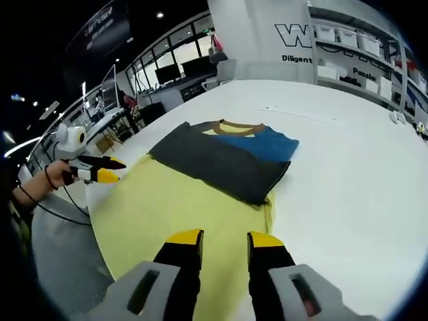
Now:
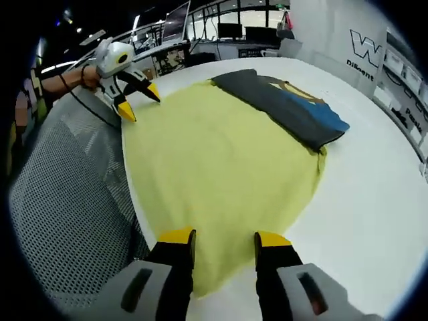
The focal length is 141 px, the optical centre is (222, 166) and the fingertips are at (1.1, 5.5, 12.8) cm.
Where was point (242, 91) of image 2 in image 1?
[177, 159]
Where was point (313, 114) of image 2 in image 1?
[253, 151]
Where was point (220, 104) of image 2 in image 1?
[159, 185]
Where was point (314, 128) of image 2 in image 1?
[255, 172]
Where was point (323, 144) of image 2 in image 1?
[267, 192]
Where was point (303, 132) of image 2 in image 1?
[242, 188]
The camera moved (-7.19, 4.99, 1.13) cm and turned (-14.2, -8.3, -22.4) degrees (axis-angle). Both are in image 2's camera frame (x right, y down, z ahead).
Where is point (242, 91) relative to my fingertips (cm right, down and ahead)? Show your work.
Match in image 1: (177, 159)
Lens distortion: too large to triangulate
Depth by eye: about 27.6 cm
Right of the camera: about 4.4 cm
Down from the camera: about -16.4 cm
From the fingertips = (right, down, depth) - fingertips = (4.4, -16.4, 27.6) - (1.1, 5.5, 12.8) = (3.3, -21.9, 14.8) cm
Would the fingertips close on that exact spot? no
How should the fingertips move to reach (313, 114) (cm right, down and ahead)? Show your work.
Match in image 1: (253, 151)
Lens distortion: too large to triangulate
Depth by eye: about 22.7 cm
Right of the camera: about 18.3 cm
Down from the camera: about -10.7 cm
From the fingertips = (right, down, depth) - fingertips = (18.3, -10.7, 22.7) - (1.1, 5.5, 12.8) = (17.2, -16.2, 9.9) cm
Would the fingertips close on that exact spot? no
